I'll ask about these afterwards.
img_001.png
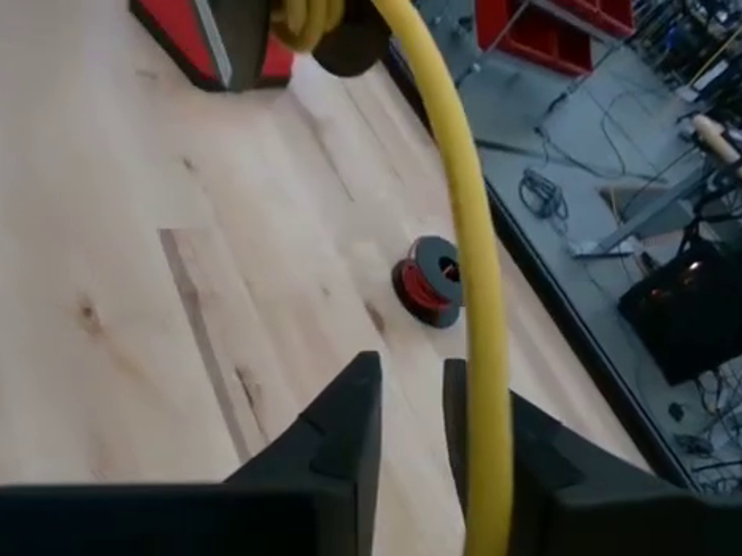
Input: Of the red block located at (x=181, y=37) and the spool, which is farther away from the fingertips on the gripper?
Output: the red block
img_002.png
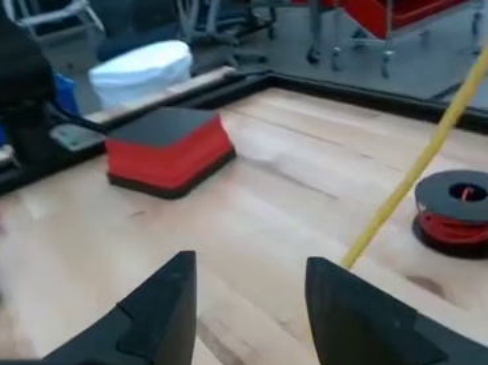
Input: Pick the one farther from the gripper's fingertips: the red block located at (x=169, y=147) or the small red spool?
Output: the red block
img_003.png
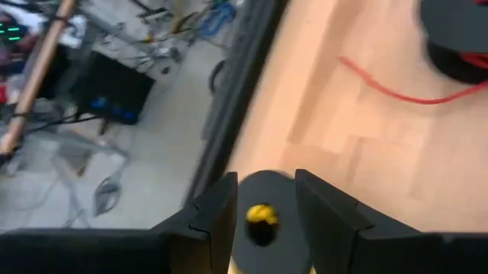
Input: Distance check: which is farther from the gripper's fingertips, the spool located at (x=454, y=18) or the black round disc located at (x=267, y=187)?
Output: the spool
